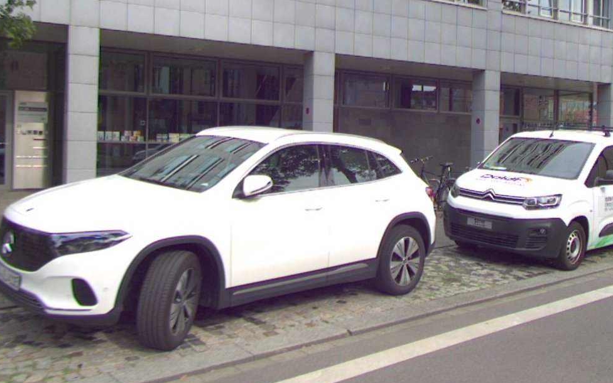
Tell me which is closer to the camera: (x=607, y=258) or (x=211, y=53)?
(x=607, y=258)

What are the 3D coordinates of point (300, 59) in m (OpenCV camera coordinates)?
(-0.17, -3.75, 18.08)

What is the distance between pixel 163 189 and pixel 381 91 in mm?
25709

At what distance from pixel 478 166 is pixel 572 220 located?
1.65 m

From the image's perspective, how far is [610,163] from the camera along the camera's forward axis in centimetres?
920

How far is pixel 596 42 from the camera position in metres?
21.0

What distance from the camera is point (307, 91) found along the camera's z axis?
54.0 feet

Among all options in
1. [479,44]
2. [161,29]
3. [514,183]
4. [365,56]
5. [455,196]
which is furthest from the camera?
[479,44]

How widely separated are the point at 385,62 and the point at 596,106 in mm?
11452

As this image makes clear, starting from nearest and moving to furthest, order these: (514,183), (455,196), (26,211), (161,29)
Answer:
(26,211) < (514,183) < (455,196) < (161,29)

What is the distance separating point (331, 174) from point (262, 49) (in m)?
11.3

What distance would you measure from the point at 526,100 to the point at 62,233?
21.5 meters

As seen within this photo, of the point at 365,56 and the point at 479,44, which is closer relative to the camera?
the point at 365,56

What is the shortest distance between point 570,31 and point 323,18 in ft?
31.0

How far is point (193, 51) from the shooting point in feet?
55.6

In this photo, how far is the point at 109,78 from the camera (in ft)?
85.8

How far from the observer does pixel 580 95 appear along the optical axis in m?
27.3

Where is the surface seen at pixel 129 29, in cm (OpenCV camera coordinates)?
(-397, -351, 1388)

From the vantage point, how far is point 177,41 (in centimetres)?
1540

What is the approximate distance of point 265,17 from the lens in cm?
1532

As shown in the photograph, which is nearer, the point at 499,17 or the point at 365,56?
the point at 365,56

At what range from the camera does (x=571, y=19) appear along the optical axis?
20267 millimetres

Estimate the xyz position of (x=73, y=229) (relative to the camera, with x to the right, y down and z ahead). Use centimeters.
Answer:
(-162, 25, 439)
